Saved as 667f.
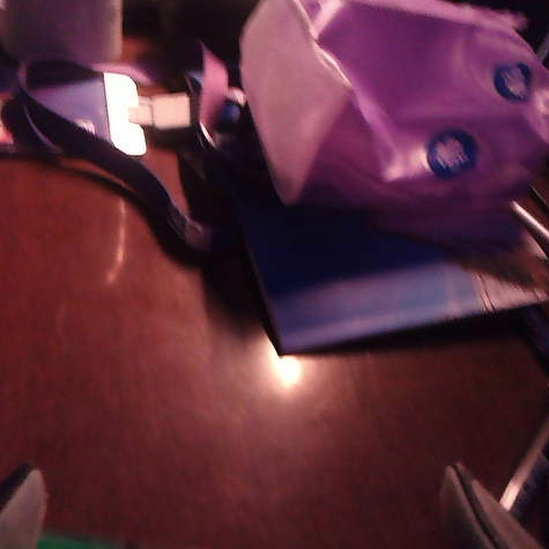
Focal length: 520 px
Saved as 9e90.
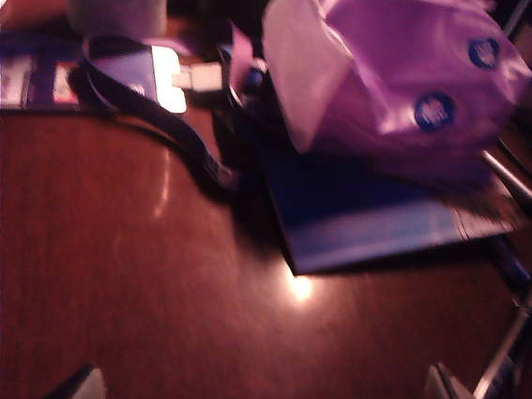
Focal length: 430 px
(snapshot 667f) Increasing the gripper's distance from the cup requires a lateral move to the right.
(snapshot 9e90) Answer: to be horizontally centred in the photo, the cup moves right.
